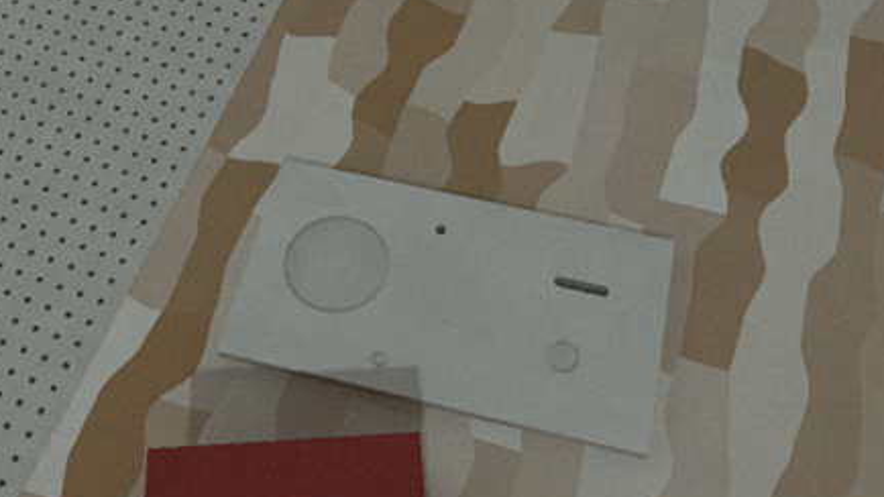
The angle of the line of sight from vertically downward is 24°.
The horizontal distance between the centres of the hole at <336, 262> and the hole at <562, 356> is 12 cm.
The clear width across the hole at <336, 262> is 5 cm.
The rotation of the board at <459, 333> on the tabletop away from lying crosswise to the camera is 13°.
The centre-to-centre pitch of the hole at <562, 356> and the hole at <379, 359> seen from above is 9 cm.
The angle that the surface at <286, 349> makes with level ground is 0°.
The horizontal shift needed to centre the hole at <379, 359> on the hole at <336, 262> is 5 cm.
